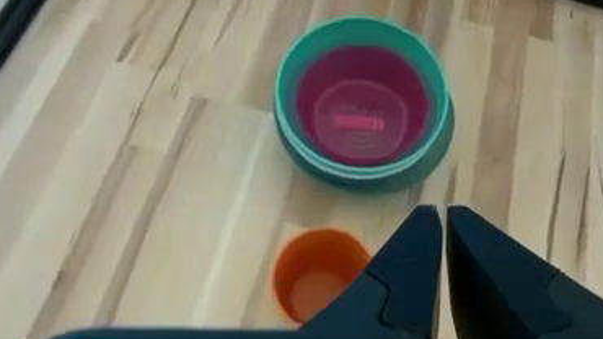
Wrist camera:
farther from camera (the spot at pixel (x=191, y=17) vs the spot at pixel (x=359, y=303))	The spot at pixel (x=191, y=17)
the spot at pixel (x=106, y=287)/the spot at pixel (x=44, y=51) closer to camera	The spot at pixel (x=106, y=287)
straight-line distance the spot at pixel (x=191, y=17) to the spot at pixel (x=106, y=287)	0.297 m
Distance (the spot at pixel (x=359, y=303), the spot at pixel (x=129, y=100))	0.535 m
